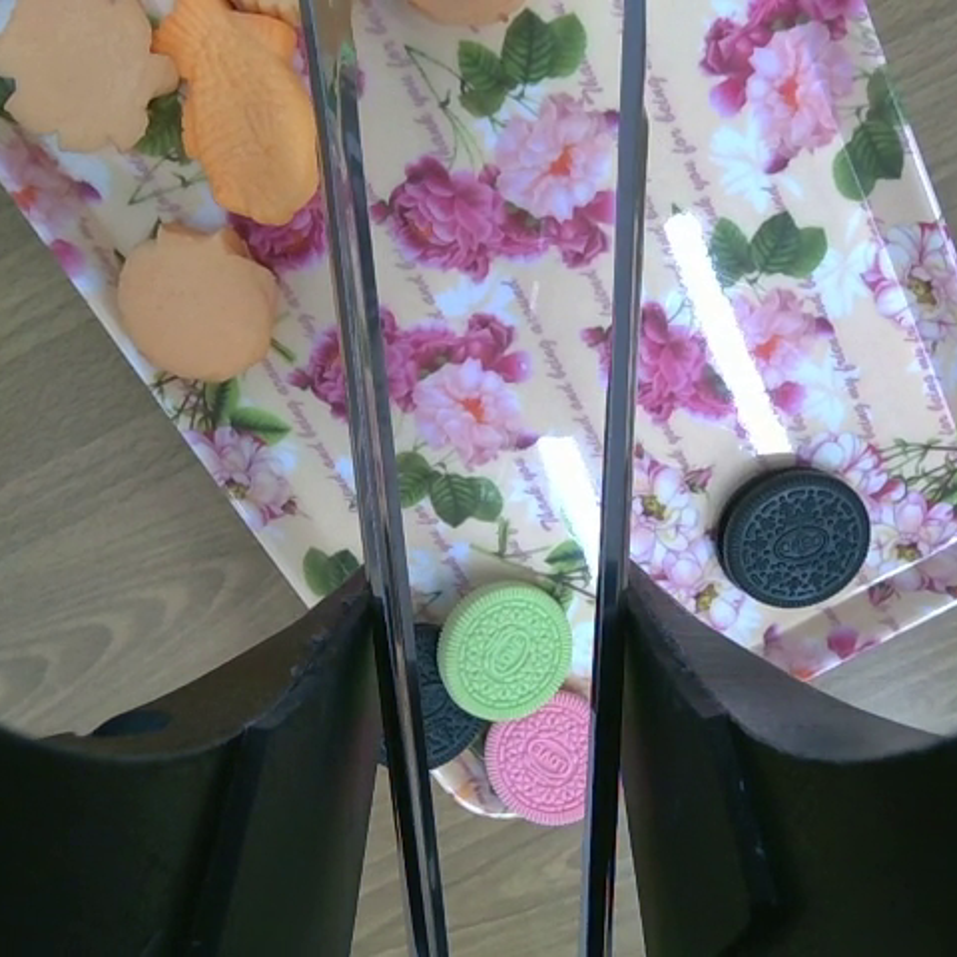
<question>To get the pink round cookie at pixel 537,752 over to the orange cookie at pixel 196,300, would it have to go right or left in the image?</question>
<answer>Left</answer>
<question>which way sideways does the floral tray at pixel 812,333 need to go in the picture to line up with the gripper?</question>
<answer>Left</answer>
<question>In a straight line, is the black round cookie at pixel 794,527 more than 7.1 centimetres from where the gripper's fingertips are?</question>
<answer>Yep</answer>
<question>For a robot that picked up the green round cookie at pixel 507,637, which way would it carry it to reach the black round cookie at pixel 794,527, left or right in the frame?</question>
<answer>Right</answer>
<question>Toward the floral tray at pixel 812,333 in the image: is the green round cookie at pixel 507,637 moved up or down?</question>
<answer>Up</answer>
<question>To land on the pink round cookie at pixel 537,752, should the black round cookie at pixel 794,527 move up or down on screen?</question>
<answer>Down</answer>
